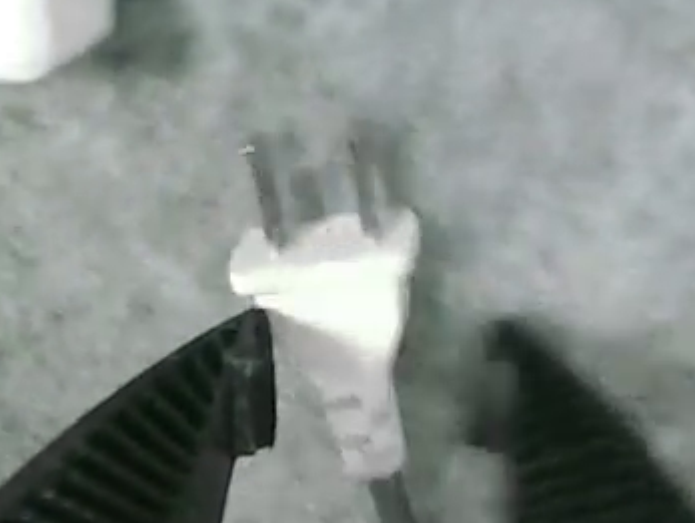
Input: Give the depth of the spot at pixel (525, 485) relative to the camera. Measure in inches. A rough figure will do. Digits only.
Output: 4
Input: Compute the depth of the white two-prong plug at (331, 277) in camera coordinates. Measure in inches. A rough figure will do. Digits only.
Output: 5
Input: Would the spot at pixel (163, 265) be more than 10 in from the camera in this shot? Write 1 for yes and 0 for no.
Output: 0
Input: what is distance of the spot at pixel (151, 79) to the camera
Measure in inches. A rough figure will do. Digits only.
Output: 5
